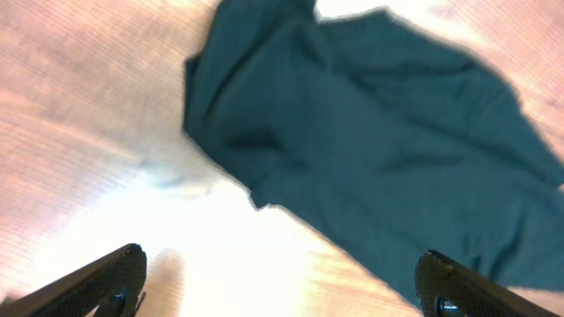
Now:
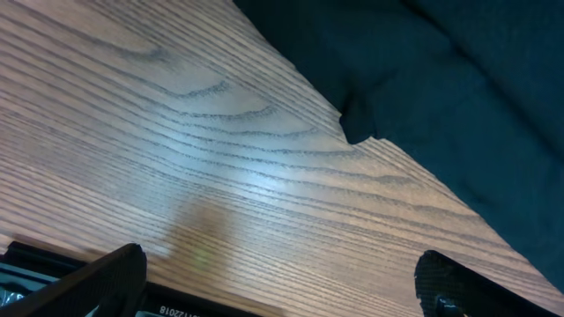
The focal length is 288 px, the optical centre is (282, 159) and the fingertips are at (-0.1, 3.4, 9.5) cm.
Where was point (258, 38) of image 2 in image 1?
[204, 154]
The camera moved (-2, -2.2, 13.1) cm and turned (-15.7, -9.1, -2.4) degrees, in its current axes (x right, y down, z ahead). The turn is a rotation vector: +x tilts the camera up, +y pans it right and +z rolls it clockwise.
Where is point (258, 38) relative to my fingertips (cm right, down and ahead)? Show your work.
Match in image 1: (204, 154)
Lens distortion: small
Corrected for the turn = (204, 154) rotated by (15.7, 9.1, 2.4) degrees = (251, 71)
Disparity in y = 71 - 38 = 33 px
Pixels from centre = 71 - 159 = -88 px
Depth = (focal length * move down - pixels from centre * move ahead) / disparity = (288 * (-2.2) - (-88) * 13.1) / 33 = (-633.6 - (-1152.8)) / 33 = 519.2 / 33 = 15.7 cm
Right of the camera = (x - centre x) * depth / focal length = (258 - 282) * 15.7 / 288 = -1.3 cm
Down from the camera = (y - centre y) * depth / focal length = (38 - 159) * 15.7 / 288 = -6.6 cm
From the fingertips = (right, down, depth) - fingertips = (-1.3, -6.6, 15.7) - (-0.1, 3.4, 9.5) = (-1.2, -10.0, 6.2) cm
Between the fingers? no
